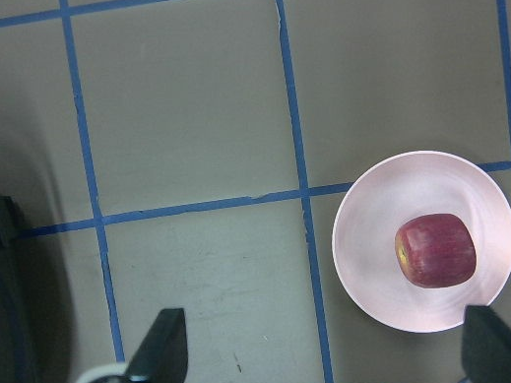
Query: With the gripper at the image centre, which of its sides is less likely to bump the dark red apple, left or right?
Result: Left.
Query: Suppose the photo fades out column by column, beginning on the left. Is the dark red apple gone before the middle of the picture?
Result: No.
